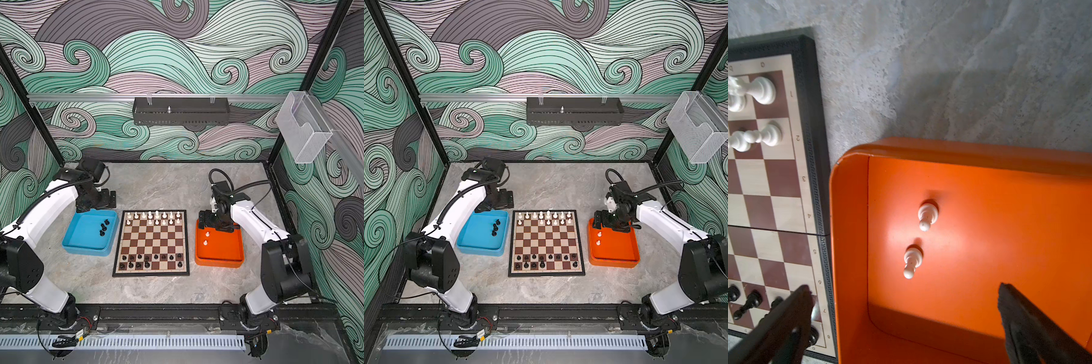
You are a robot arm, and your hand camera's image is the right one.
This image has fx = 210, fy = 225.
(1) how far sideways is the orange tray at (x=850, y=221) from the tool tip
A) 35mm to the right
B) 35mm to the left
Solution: B
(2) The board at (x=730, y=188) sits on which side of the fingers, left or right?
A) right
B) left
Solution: B
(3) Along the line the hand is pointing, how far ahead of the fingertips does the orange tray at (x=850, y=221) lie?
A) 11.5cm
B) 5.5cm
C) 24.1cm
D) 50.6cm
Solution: B
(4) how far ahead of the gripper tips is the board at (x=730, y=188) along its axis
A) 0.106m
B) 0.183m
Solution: A
